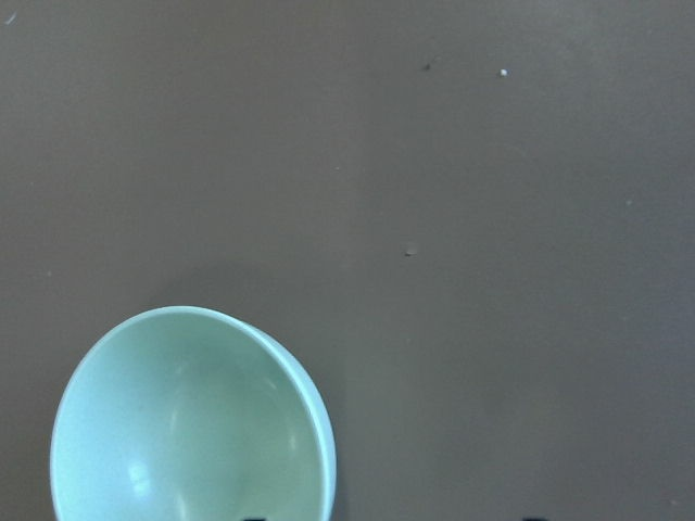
Compare the depth of point <263, 107> and point <665, 315>. Which is farther?
a) point <263, 107> b) point <665, 315>
Answer: a)
What depth does the camera see point <643, 389> at?
a) 13 cm b) 21 cm
Answer: b)
What distance separates point <623, 408> from the camera?
a) 39 cm b) 21 cm
Answer: b)
Which has the lower depth value, point <336, 421> or point <98, 325>?
a) point <336, 421> b) point <98, 325>
Answer: a)
need distance point <265, 140> to point <98, 325>
a) 30 cm b) 15 cm c) 21 cm
Answer: b)
Where along the depth axis is point <265, 140>, counting from the camera?
a) 44 cm b) 27 cm
Answer: b)
Please determine how far apart point <623, 408> and point <263, 107> are.
a) 23 cm b) 37 cm c) 99 cm d) 61 cm
Answer: a)
Kindly provide the distance between point <643, 389> and point <665, 315>.
a) 7 cm b) 3 cm c) 14 cm d) 29 cm
Answer: b)
